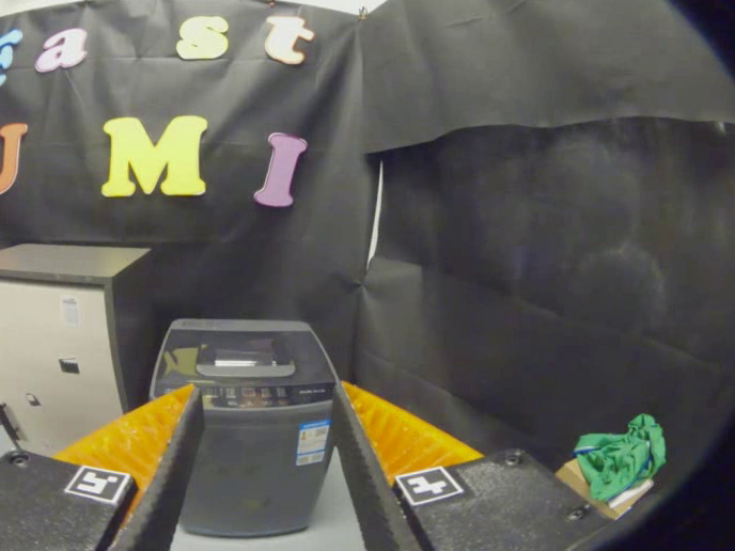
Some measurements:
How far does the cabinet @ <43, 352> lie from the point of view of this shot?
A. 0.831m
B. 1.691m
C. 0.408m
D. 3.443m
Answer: C. 0.408m
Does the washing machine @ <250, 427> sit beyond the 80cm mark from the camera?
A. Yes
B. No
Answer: B. No
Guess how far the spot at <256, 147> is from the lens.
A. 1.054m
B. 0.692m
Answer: A. 1.054m
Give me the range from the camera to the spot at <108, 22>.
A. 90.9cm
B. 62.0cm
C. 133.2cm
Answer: B. 62.0cm
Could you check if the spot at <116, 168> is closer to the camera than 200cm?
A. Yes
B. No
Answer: A. Yes
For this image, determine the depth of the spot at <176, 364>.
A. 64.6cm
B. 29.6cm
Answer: A. 64.6cm
